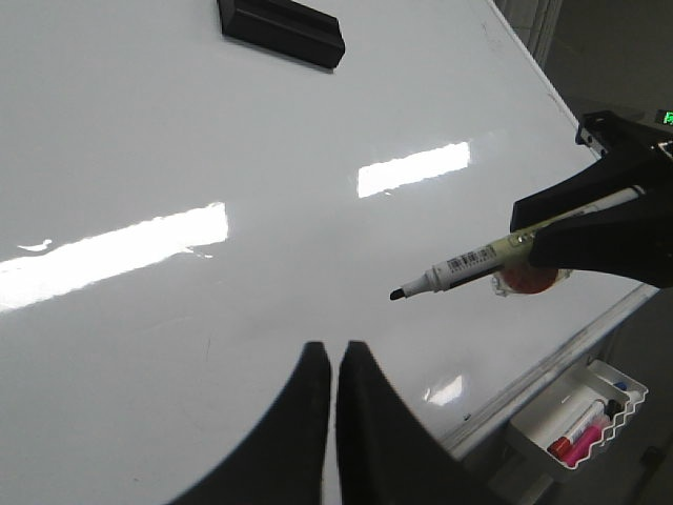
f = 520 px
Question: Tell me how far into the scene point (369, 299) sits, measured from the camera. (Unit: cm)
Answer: Somewhere near 41 cm.

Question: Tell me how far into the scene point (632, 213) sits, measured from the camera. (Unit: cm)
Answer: Somewhere near 23 cm.

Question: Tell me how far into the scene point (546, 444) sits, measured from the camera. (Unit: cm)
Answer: Somewhere near 62 cm.

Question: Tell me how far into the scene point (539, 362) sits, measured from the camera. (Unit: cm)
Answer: Somewhere near 49 cm.

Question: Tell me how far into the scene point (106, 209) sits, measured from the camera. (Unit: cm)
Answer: Somewhere near 32 cm.

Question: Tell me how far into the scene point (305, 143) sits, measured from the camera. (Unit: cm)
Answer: Somewhere near 45 cm.

